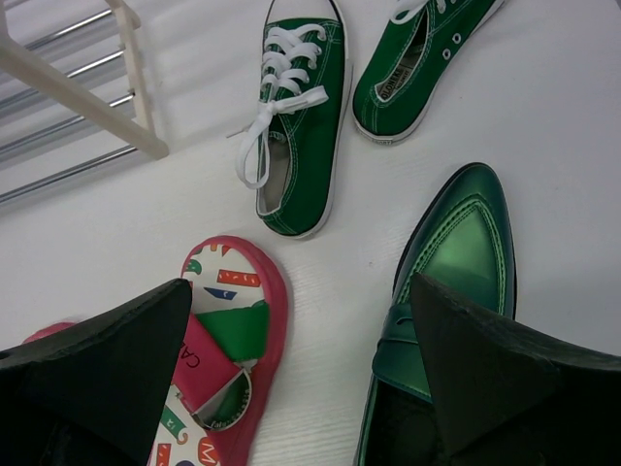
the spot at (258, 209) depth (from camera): 30 cm.
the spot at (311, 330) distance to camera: 36 cm.
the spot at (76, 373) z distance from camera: 8 cm.
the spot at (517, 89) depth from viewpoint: 35 cm.
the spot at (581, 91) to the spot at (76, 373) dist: 42 cm.
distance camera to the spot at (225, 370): 30 cm.
